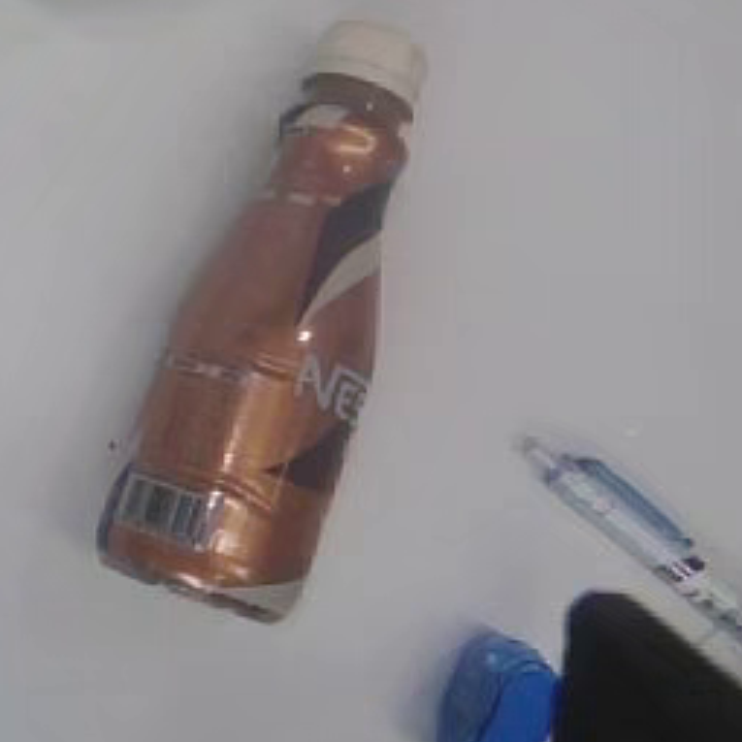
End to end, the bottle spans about six inches.
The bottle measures two inches across.
